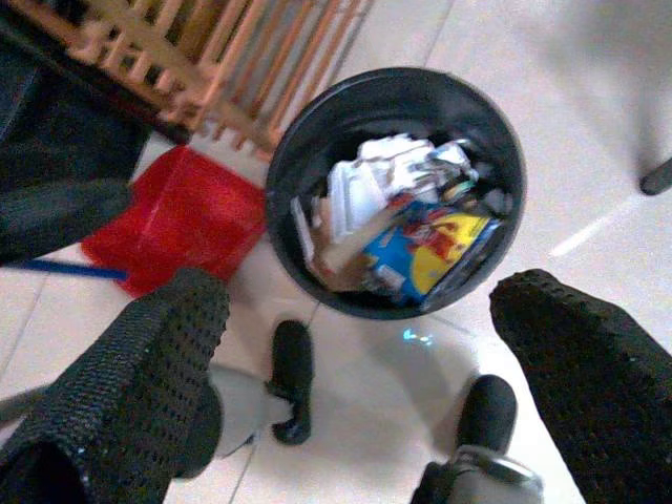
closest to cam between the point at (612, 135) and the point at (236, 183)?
point at (612, 135)

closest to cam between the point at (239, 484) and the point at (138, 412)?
point at (138, 412)

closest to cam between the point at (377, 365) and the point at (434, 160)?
point at (434, 160)

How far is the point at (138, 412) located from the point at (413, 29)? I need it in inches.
29.9

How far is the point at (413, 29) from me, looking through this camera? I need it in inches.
27.4

